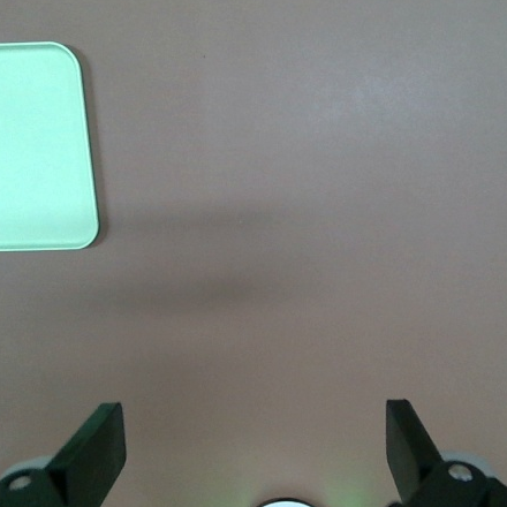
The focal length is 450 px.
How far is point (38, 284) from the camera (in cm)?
62.8
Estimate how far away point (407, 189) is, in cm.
59.0
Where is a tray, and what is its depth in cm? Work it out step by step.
Pixel: (4, 168)
Edge pixels: (0, 44), (6, 251)
Size in the image = sqrt((6 - 0)^2 + (251 - 44)^2) = 207 px
Real size ≈ 26.9 cm
Distance from the camera = focal length * real size / size in the image = 450 * 26.9 / 207 = 58.5 cm
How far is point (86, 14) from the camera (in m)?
0.551
